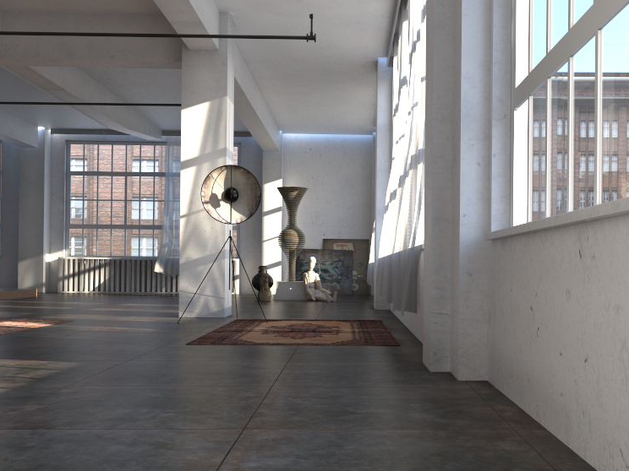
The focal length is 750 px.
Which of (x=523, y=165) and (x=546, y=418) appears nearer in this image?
(x=546, y=418)

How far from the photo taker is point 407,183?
665 centimetres

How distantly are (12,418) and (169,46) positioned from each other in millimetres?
7622

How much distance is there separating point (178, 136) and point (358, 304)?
759 cm

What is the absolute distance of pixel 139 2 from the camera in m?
9.75

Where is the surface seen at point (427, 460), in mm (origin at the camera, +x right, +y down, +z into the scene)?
(385, 769, 2507)

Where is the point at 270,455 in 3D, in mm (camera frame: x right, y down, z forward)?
(-150, 767, 2602)

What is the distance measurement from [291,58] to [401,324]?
528 cm

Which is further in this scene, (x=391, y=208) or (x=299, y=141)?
(x=299, y=141)

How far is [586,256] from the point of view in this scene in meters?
2.51

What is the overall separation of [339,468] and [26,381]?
2573mm

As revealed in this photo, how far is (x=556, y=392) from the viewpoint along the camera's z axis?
284 centimetres

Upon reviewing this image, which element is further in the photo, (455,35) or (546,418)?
(455,35)

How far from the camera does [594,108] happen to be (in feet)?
9.11

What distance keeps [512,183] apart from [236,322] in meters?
5.32

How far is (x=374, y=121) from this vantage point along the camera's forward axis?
17.0 m

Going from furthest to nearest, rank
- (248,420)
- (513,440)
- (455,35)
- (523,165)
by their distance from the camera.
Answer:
(455,35) > (523,165) > (248,420) > (513,440)

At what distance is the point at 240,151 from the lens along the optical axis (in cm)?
1888

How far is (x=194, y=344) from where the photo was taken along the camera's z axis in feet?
20.8

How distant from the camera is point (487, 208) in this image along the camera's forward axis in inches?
171

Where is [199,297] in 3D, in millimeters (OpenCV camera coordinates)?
(-1473, 808, 9826)

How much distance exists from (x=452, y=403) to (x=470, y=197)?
1325 millimetres

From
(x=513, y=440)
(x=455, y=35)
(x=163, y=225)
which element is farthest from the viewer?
(x=163, y=225)
